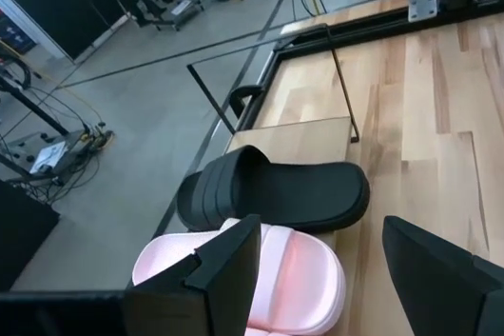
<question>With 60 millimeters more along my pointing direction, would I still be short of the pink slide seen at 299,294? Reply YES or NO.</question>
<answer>YES</answer>
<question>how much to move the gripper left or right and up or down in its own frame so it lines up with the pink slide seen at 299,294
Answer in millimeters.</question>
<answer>left 7 and down 140</answer>
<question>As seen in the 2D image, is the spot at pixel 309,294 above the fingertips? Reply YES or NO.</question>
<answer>NO</answer>
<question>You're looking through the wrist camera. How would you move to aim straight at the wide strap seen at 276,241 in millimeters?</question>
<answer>left 29 and down 107</answer>
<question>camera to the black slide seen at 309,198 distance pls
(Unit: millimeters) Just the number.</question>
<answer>336</answer>
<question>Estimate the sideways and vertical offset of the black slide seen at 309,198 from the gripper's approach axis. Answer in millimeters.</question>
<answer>right 5 and down 84</answer>
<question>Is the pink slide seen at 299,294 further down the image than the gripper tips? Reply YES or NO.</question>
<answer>YES</answer>
